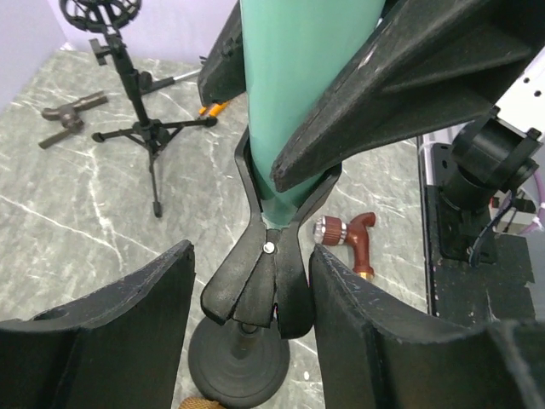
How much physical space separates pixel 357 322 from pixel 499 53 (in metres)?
0.085

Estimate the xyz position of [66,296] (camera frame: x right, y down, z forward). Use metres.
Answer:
(-0.252, 0.112, 0.442)

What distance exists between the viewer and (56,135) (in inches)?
22.61

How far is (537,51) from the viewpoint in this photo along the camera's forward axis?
0.343ft

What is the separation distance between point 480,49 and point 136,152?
0.545 meters

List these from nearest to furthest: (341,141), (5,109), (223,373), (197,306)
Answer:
(341,141)
(223,373)
(197,306)
(5,109)

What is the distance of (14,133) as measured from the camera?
1.949 ft

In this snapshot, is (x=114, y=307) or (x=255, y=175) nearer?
(x=114, y=307)

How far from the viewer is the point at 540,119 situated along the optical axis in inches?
14.80

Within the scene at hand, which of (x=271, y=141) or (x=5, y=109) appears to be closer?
(x=271, y=141)

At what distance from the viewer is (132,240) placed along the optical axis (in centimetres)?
48.6

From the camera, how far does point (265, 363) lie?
396 millimetres

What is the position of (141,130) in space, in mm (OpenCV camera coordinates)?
(-182, -102, 508)

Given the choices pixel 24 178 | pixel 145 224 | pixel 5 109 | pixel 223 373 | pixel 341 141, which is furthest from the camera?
pixel 5 109

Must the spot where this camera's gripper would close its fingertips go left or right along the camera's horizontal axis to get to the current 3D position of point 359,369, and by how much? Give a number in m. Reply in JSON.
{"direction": "right", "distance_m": 0.026}

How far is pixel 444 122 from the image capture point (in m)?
0.119

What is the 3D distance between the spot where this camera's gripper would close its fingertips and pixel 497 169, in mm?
368

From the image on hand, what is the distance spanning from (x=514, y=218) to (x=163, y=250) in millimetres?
475

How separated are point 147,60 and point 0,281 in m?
0.469

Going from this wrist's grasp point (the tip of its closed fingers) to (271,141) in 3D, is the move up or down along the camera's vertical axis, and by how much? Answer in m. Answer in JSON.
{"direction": "up", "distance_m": 0.038}

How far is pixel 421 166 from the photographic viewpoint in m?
0.564

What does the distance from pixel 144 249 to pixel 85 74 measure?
41.0 cm

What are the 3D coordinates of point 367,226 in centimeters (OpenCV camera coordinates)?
(12.5, 2.9, 48.8)

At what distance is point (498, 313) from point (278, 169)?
44.6 centimetres

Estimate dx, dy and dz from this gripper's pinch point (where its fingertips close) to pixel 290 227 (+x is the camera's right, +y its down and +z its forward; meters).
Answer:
(0.015, -0.010, -0.012)

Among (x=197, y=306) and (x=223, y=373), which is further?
(x=197, y=306)

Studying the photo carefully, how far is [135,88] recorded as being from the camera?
1.477 feet
